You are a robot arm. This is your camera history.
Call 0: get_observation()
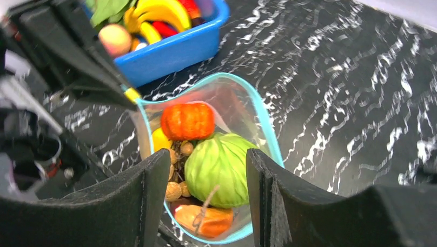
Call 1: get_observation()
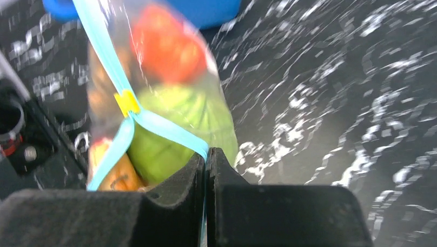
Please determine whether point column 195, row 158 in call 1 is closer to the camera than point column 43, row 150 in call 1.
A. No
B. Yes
B
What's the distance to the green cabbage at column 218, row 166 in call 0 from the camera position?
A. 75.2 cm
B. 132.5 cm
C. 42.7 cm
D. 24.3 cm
D
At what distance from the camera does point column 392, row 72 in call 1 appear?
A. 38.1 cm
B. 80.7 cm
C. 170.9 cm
A
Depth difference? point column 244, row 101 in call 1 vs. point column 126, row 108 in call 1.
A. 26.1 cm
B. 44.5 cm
A
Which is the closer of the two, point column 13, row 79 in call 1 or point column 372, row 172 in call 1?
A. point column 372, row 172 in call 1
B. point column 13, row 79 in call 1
A
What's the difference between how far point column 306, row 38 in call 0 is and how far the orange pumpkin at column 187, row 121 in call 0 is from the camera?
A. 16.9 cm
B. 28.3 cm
B
